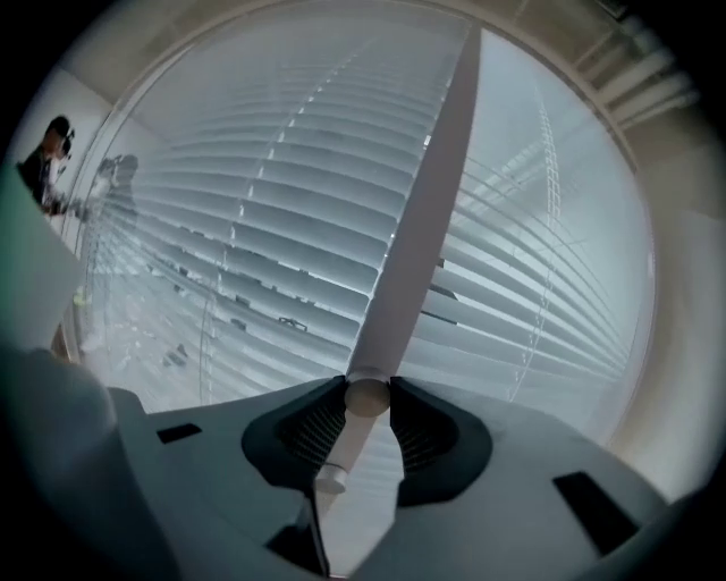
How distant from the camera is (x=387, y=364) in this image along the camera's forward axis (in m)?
0.11

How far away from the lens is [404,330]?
111 millimetres

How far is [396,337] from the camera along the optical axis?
0.11 metres

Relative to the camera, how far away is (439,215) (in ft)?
0.36

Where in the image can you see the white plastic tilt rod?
(366, 398)

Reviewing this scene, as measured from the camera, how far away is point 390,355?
11.2 centimetres

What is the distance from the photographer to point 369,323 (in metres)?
0.11

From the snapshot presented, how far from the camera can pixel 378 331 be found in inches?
4.39

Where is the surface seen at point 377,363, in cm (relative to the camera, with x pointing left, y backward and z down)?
(-0.9, -11.2, 5.0)

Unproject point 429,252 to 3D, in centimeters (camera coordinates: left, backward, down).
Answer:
(-4.4, -11.1, -2.6)

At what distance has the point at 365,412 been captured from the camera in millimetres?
95
